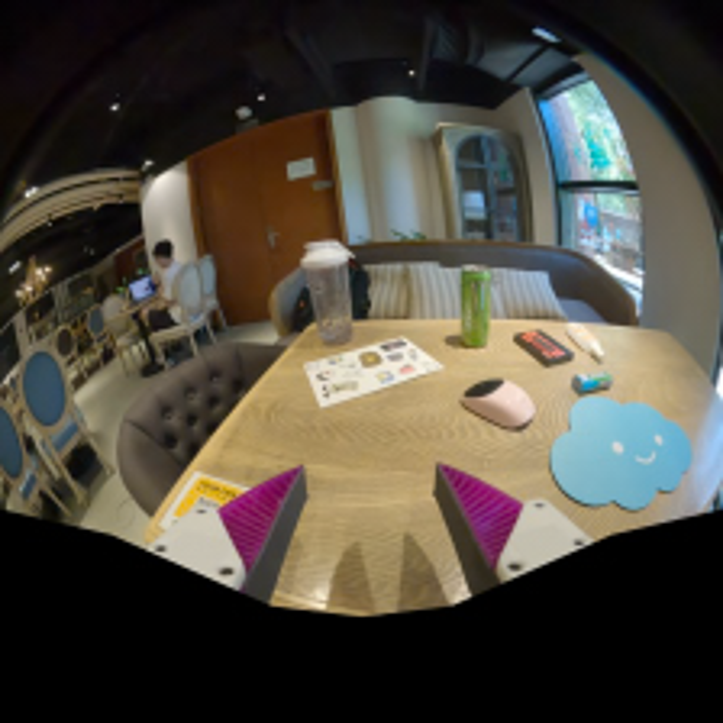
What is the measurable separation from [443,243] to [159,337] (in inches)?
95.71

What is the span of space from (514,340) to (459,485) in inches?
18.97

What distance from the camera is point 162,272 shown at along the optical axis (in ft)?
6.64

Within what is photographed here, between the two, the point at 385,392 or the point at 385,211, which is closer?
the point at 385,392

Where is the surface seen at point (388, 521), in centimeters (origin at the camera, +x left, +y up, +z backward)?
(-2.5, -15.2, -23.6)

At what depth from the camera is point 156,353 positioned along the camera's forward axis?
2316 millimetres

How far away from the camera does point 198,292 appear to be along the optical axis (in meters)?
2.29

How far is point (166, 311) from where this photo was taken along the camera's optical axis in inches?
80.89

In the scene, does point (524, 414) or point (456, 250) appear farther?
point (456, 250)

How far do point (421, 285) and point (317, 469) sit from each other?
1135 millimetres

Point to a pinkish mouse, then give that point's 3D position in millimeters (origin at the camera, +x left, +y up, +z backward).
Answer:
(498, 405), at (-174, -56, -327)

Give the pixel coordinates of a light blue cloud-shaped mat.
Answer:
[621, 456]

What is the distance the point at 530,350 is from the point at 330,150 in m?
2.97

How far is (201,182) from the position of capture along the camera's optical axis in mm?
2567

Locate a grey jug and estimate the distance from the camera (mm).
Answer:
(327, 295), 542 mm

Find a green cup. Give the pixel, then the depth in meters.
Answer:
(476, 308), 0.479 meters

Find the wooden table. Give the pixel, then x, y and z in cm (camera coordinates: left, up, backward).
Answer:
(372,469), at (-1.2, -12.0, -29.7)

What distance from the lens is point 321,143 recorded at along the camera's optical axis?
239.2 centimetres

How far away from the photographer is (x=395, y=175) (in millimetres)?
2392

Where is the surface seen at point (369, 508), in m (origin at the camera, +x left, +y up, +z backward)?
(-0.007, -0.146, -0.253)

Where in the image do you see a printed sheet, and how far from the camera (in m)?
(372, 366), 0.502 m

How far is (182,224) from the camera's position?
267.7 cm

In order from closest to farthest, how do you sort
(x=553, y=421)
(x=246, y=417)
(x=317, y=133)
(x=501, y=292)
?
(x=553, y=421)
(x=246, y=417)
(x=501, y=292)
(x=317, y=133)
